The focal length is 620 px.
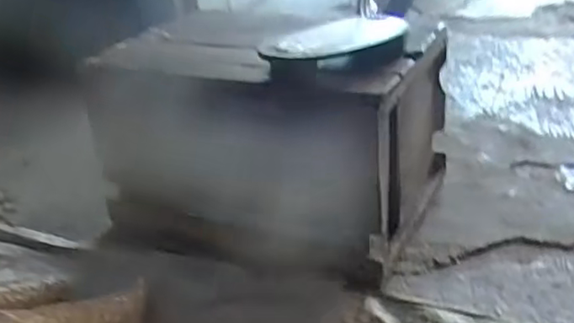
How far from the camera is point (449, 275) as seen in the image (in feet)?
3.11

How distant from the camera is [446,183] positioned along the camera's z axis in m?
1.16

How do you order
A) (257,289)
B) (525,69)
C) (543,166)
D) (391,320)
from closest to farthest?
(391,320)
(257,289)
(543,166)
(525,69)

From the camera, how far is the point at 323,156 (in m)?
0.89

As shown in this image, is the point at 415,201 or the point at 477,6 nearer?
the point at 415,201

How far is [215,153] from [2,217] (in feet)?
1.87

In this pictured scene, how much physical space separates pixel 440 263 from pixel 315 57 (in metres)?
0.39

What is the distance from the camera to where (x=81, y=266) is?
1020 millimetres

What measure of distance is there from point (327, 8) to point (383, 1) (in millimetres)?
261

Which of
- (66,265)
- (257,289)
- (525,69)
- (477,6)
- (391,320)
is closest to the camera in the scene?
(391,320)

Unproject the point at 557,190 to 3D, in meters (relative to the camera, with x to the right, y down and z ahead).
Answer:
(0.484, 0.050, 1.120)

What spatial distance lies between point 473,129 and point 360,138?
58.2 cm

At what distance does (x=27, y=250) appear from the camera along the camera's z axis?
1084 mm

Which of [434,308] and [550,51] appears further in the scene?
[550,51]

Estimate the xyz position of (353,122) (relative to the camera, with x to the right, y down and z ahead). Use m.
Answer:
(0.090, -0.053, 0.835)

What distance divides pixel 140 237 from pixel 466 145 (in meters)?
0.69

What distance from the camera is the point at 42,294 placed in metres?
0.89

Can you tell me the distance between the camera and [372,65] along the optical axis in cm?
83.6

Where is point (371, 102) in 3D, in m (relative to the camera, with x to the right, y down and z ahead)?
(0.108, -0.076, 0.791)

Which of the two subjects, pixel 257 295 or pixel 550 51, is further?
pixel 550 51

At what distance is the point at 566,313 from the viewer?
0.86 m

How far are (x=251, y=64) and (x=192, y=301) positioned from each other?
0.35m

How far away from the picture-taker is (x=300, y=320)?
2.972 feet
